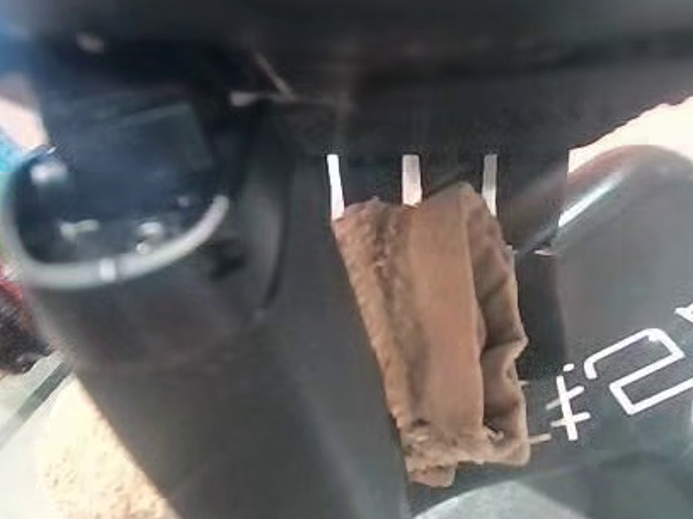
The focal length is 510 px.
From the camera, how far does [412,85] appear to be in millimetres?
55

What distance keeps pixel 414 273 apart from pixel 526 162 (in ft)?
0.094

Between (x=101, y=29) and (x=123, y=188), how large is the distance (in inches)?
0.57

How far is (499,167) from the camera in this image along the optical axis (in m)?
0.086

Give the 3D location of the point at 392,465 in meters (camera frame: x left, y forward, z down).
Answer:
(-0.007, 0.075, 0.032)

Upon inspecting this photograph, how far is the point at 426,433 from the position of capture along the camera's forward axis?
8.3cm

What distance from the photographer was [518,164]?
89 mm

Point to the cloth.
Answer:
(440, 332)

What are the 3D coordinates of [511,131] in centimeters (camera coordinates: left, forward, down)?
(-2.0, 6.2, -1.6)

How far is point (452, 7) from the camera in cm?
4.7

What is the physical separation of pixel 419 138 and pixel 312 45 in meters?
0.018

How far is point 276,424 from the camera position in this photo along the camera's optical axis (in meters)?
0.060

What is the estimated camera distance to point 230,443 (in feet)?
0.202

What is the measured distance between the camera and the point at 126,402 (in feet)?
0.191
